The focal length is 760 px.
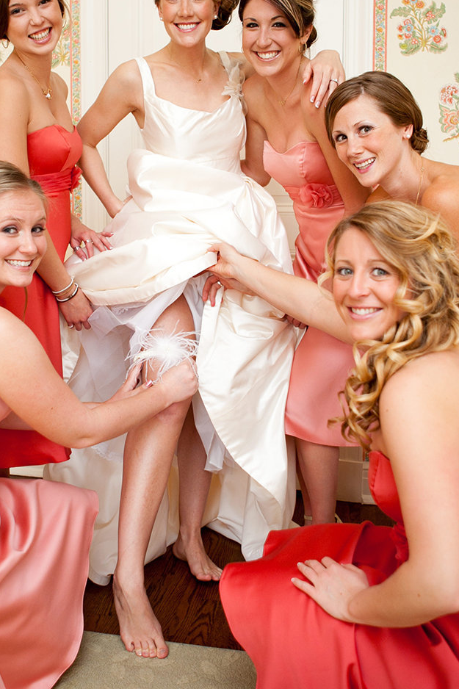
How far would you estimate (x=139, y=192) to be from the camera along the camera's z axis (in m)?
2.35

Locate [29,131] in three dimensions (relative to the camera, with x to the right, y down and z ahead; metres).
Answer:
(-0.61, -0.65, 2.24)

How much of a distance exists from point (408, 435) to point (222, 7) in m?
1.64

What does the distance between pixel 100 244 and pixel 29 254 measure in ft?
2.08

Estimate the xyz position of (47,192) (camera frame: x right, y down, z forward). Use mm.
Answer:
(-570, -476, 2335)

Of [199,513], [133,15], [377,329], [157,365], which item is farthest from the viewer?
[133,15]

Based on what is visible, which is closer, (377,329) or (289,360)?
(377,329)

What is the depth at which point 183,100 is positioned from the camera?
2.40 meters

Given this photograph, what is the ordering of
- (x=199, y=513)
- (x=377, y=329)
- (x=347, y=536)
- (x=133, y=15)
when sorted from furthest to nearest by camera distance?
(x=133, y=15) > (x=199, y=513) > (x=347, y=536) > (x=377, y=329)

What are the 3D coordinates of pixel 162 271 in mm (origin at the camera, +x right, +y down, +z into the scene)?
(-190, -208, 2155)

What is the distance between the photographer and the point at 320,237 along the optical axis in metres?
2.52

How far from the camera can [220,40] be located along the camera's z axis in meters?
3.31

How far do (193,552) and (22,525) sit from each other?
0.77 meters

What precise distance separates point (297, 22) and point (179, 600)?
1.80m

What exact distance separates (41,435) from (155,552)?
0.69m

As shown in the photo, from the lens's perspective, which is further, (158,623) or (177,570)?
(177,570)

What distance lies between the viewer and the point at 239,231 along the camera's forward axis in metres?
2.20

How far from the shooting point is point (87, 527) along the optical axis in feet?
6.67

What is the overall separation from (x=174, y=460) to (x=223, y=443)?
689 mm

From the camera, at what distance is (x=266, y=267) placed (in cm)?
217

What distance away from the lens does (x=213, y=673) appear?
2047 millimetres

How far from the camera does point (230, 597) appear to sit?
169cm

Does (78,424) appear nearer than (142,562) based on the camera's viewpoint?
Yes
